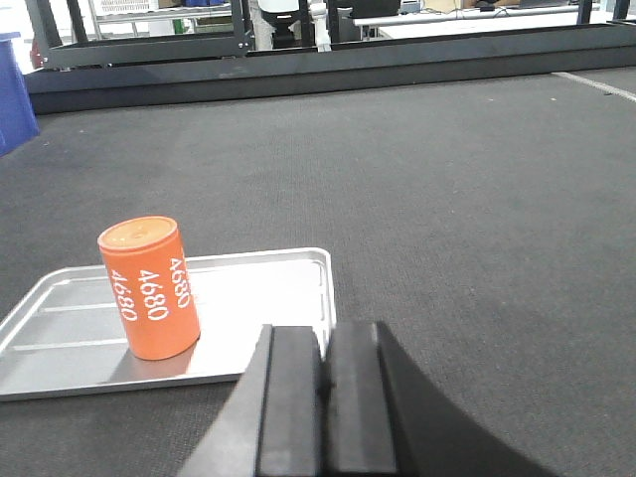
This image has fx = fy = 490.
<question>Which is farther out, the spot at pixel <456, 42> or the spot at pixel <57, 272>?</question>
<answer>The spot at pixel <456, 42>.</answer>
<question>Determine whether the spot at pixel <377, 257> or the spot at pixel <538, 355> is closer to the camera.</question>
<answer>The spot at pixel <538, 355>.</answer>
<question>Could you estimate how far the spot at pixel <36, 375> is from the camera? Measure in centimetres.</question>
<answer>30.9 centimeters.</answer>
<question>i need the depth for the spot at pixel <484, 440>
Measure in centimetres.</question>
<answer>8.1 centimeters.</answer>
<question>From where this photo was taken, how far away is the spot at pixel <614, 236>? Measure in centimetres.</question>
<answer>41.8 centimeters.</answer>
